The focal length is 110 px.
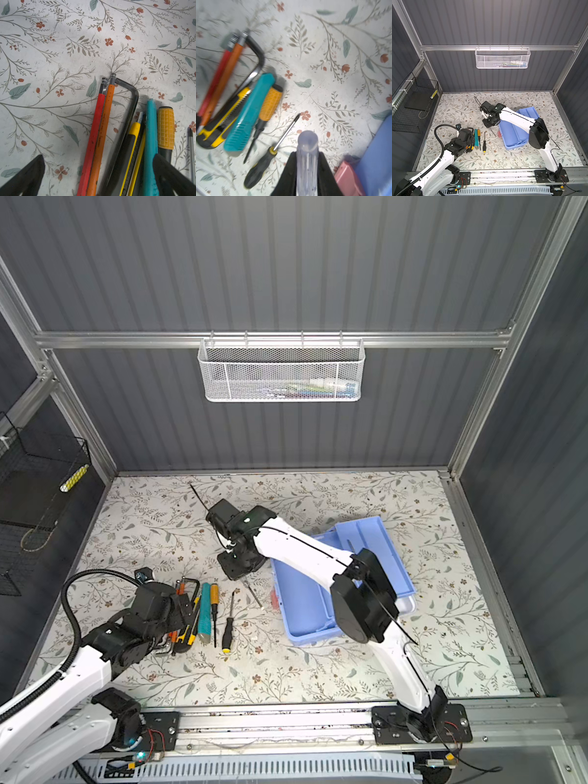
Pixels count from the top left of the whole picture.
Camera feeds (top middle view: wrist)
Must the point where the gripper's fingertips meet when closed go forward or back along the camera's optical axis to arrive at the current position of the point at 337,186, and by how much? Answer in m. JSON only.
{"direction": "back", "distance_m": 0.042}

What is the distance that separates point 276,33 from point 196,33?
14.5cm

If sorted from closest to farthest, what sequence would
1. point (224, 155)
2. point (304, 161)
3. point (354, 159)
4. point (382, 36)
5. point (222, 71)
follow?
point (304, 161) → point (382, 36) → point (354, 159) → point (222, 71) → point (224, 155)

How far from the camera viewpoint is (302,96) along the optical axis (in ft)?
0.588

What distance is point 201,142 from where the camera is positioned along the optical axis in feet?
0.725

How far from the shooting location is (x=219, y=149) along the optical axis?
0.241 meters

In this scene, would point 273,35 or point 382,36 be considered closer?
point 382,36

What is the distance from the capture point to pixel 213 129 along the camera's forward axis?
212 millimetres

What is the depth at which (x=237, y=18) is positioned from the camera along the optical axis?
186 mm

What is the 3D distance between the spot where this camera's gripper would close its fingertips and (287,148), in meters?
0.116

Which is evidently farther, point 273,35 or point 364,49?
point 273,35

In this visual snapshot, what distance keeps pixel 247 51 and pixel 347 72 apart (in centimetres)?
16.3

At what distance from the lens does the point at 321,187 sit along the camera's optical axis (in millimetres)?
56

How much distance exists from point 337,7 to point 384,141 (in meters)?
0.183

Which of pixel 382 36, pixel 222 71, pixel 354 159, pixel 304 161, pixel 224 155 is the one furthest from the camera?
pixel 224 155

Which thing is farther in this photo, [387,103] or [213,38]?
[213,38]

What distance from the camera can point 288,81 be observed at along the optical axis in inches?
7.15

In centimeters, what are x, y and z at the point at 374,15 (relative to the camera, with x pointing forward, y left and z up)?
(13.4, -10.9, 10.5)

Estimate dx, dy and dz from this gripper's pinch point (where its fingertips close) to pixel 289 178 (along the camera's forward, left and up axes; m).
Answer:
(-0.032, 0.013, 0.007)

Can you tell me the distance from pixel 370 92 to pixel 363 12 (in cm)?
10.5

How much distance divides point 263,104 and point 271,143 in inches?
2.97

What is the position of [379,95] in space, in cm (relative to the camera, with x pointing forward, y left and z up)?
(14.8, -12.6, 0.4)

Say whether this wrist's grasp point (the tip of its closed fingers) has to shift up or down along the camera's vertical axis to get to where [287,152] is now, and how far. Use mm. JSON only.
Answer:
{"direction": "down", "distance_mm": 43}

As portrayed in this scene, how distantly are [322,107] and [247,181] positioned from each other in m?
0.176

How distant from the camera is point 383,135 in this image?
138 millimetres

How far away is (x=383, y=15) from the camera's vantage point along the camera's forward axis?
0.131 m

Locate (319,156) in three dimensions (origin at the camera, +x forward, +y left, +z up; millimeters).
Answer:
(76, -18, -38)
